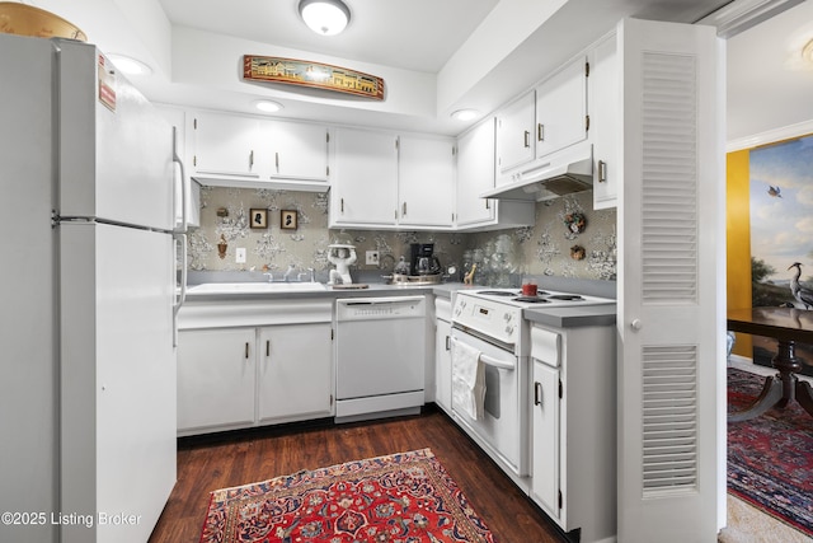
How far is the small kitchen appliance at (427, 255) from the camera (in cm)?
299.6
